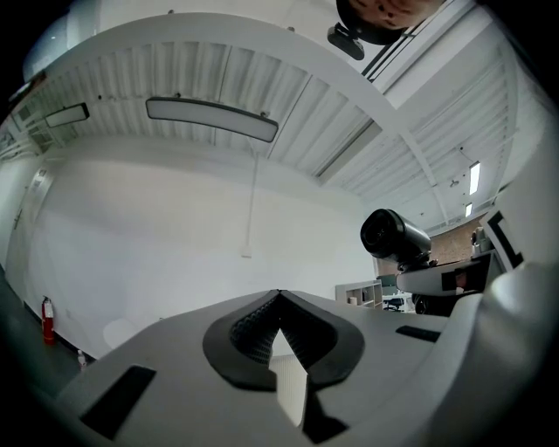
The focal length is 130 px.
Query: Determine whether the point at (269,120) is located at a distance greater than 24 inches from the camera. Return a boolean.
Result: True
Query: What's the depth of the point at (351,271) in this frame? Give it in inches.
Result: 58.0 inches
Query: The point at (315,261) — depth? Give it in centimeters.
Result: 131.8 centimeters
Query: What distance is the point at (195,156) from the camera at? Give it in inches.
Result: 46.9 inches
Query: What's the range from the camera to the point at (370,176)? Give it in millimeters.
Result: 1596 millimeters
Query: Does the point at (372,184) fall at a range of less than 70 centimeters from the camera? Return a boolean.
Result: False
